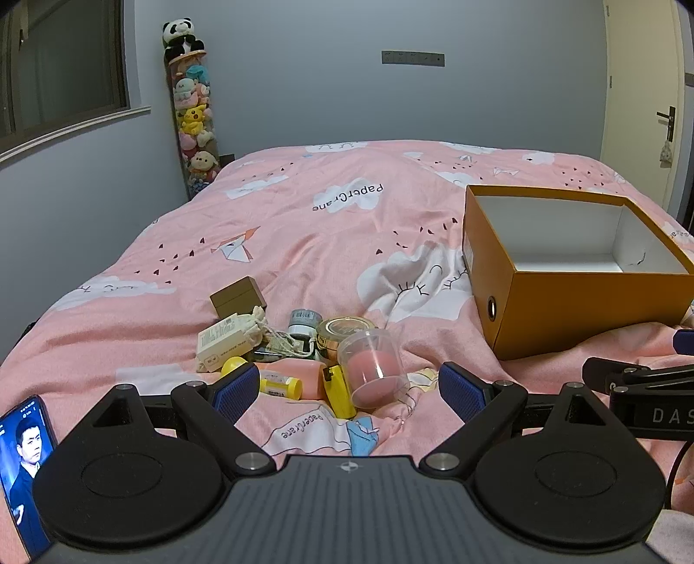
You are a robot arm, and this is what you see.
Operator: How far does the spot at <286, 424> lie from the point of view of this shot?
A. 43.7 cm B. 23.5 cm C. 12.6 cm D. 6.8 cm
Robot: B.
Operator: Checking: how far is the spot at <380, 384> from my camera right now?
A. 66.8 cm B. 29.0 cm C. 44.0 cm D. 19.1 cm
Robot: B.
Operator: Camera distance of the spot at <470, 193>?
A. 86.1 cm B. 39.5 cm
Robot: B.
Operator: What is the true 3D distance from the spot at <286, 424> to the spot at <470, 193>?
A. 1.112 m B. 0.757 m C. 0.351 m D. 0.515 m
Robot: C.
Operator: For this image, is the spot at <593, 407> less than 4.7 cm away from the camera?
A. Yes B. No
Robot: B.
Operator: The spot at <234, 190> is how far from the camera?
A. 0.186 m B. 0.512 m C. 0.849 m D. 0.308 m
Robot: C.
